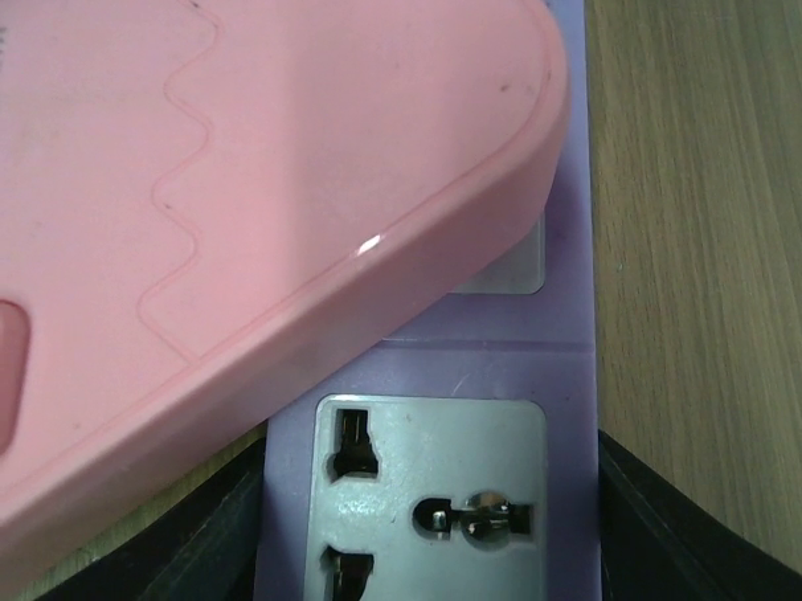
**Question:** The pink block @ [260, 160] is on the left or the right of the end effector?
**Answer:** That's left.

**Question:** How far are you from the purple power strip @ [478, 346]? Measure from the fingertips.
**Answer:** I estimate 3.1 centimeters.

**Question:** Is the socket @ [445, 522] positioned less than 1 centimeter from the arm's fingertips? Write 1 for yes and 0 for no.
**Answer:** 0

